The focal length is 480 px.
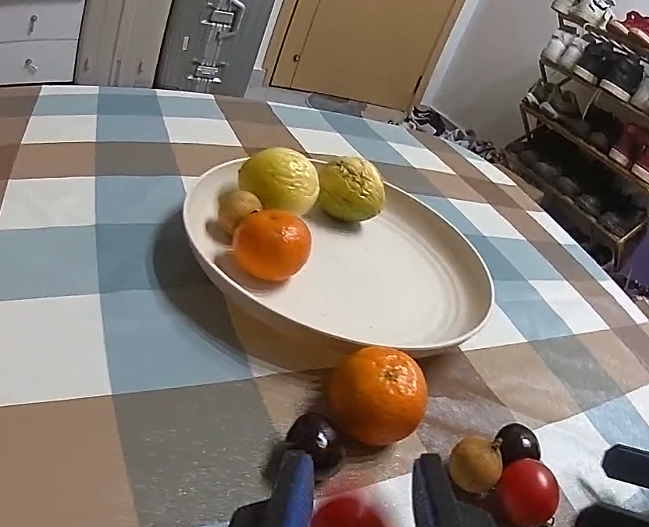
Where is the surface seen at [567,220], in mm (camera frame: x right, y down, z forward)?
(913, -191, 1666)

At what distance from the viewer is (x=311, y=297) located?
270mm

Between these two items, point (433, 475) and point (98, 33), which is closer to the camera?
point (433, 475)

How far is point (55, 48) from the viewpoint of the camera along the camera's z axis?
1344mm

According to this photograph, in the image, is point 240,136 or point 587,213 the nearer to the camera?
point 240,136

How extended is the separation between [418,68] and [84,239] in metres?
2.663

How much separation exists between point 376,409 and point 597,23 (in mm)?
1879

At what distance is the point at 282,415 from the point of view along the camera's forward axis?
201mm

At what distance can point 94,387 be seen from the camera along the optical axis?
0.597ft

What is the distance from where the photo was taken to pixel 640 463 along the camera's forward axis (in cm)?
19.8

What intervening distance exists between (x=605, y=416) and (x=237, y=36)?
1.686m

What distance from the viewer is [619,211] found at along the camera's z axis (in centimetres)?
150.6

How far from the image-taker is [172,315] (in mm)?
231

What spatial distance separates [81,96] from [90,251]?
280mm

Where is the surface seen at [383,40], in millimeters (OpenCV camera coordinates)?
(289, -1216, 2388)

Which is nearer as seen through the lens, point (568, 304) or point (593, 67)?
point (568, 304)

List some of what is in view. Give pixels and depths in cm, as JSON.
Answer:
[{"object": "shoe rack", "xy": [623, 85], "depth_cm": 135.5}]

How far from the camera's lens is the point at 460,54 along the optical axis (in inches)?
98.53
